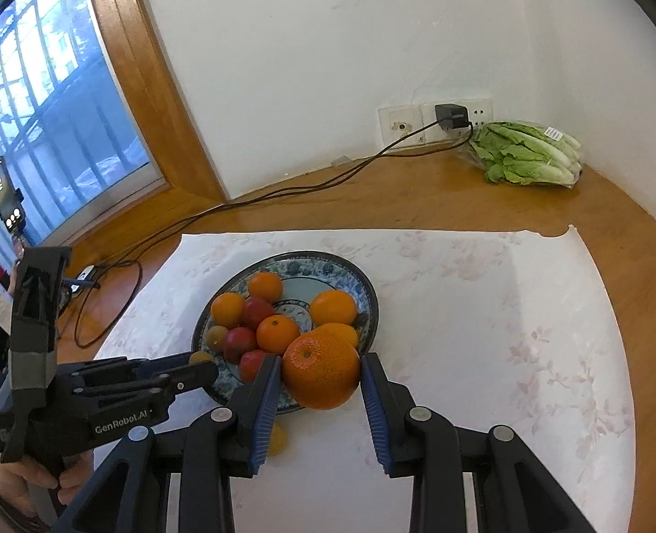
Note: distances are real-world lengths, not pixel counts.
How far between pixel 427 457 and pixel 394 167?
48.6cm

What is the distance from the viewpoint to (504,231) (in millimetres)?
293

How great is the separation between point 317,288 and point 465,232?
18.6cm

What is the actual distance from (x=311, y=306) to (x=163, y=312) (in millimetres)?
216

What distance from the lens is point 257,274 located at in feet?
0.884

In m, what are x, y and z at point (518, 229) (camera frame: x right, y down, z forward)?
(0.235, -0.050, 0.290)

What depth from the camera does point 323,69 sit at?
42.2cm

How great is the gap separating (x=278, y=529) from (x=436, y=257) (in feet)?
0.923

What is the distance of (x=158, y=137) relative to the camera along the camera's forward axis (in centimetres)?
41.9

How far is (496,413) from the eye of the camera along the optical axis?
5.96 inches

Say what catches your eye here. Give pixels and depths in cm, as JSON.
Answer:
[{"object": "plate", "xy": [364, 279], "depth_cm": 25.2}, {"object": "orange", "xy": [321, 370], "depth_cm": 10.5}]

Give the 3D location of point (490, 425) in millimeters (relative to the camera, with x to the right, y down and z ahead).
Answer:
(112, 105, 147)

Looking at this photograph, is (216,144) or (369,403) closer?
(369,403)

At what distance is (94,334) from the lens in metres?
0.339

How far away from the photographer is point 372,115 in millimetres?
488

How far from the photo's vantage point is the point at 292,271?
298 millimetres

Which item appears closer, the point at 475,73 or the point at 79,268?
the point at 475,73

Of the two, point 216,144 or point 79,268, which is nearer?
point 216,144
